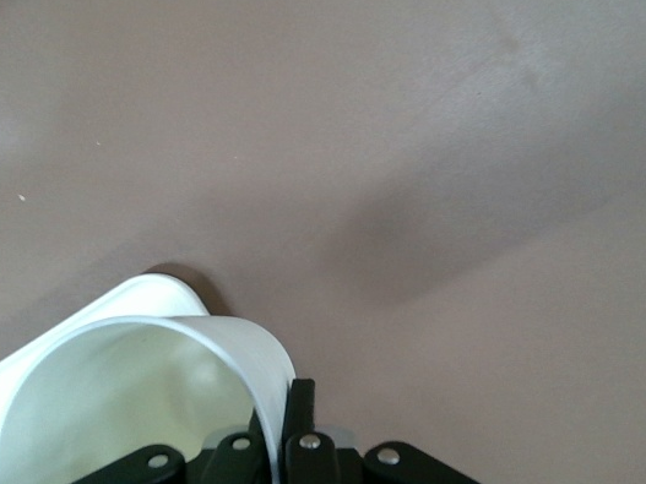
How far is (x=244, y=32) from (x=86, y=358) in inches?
8.02

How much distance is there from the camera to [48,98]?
0.29 metres

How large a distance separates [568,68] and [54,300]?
345 millimetres

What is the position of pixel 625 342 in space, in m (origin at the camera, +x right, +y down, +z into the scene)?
(0.177, 0.059, 0.279)

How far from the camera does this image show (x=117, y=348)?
0.16m

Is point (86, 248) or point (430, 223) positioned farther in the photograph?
point (86, 248)

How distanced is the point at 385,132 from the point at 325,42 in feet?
0.20

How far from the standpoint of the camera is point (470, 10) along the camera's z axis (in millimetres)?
259

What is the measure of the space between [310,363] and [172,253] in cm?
11.2

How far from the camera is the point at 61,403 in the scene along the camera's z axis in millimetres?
145

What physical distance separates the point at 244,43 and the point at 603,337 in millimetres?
272

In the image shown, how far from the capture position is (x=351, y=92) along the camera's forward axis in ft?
0.89

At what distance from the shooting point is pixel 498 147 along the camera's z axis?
269 mm

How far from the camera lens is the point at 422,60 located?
265 millimetres

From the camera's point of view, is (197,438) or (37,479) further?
(197,438)

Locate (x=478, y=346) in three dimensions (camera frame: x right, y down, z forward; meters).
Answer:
(0.094, 0.063, 0.288)

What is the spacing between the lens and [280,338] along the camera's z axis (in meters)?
0.30

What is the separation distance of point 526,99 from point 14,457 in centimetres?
27.7

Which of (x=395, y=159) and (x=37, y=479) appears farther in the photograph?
(x=395, y=159)

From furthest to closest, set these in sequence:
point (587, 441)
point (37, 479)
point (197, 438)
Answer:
point (587, 441), point (197, 438), point (37, 479)

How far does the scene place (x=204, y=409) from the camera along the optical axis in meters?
0.19

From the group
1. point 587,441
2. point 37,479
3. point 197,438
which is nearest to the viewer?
point 37,479

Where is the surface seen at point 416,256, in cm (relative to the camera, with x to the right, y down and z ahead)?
(5.5, 0.9, 28.4)
